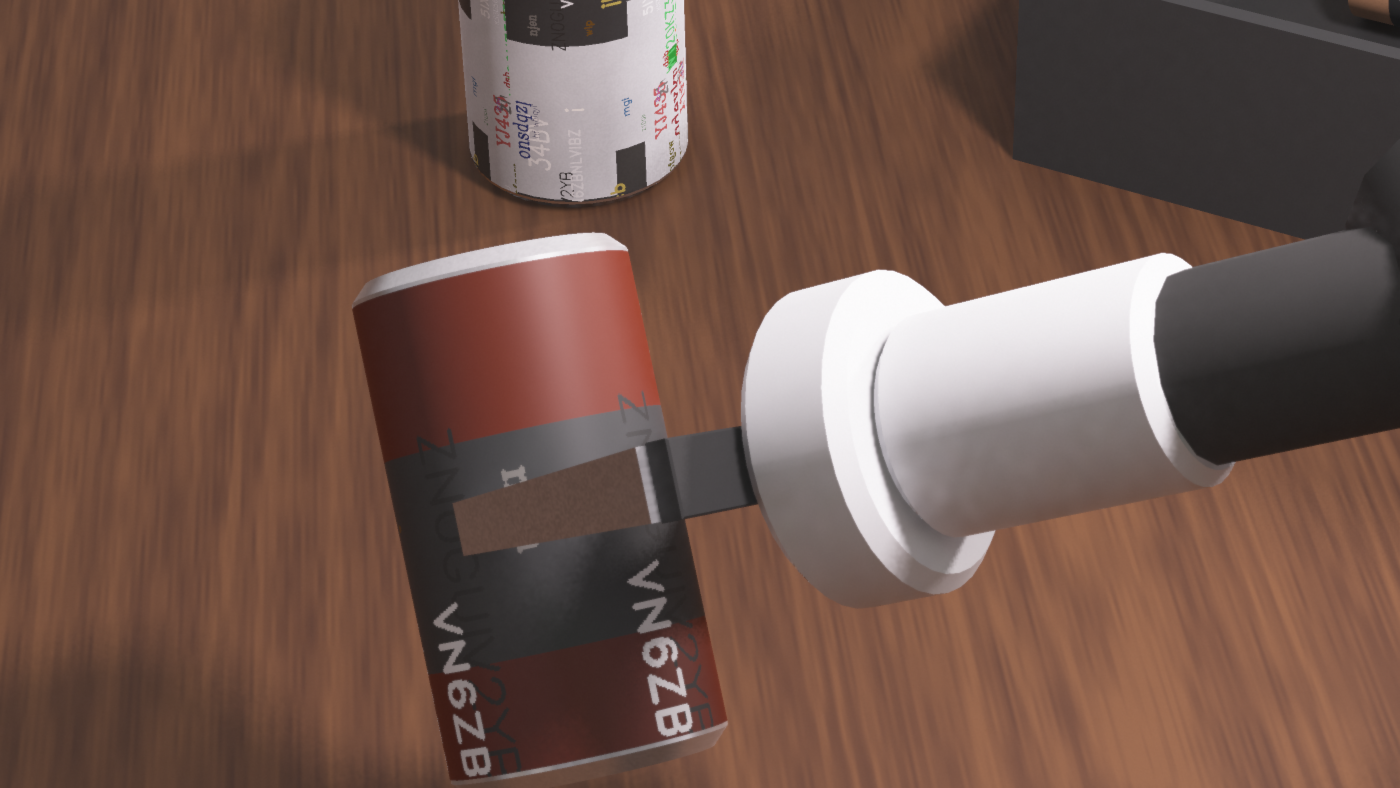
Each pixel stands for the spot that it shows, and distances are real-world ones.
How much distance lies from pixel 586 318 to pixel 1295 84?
0.37m

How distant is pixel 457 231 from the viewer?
1086 millimetres

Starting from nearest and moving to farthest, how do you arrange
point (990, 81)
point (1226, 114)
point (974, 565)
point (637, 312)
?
point (974, 565) → point (637, 312) → point (1226, 114) → point (990, 81)

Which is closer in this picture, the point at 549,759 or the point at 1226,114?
the point at 549,759

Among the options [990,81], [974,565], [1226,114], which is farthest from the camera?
[990,81]

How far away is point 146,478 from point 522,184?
0.580ft

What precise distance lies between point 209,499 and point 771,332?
12.58 inches

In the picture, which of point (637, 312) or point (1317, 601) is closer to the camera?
point (637, 312)

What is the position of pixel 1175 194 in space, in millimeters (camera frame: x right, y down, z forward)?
(157, -66, 1087)

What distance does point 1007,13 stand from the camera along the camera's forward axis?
1188mm

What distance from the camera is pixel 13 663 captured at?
0.92 meters

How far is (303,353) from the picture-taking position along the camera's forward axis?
1.03 metres

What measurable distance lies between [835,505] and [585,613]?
78 mm

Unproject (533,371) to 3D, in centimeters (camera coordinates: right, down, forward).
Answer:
(-3.7, -0.5, 74.1)

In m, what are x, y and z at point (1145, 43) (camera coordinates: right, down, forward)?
(0.143, -0.113, 1.059)

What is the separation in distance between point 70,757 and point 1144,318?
36.4cm

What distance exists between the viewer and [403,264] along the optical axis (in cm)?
107.2

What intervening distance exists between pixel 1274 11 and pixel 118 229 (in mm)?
416

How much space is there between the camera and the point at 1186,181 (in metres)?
1.08

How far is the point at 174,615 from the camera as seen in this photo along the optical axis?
36.86 inches

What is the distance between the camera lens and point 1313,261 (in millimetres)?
647

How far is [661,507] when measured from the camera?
68.1cm

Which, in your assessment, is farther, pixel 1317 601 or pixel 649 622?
pixel 1317 601
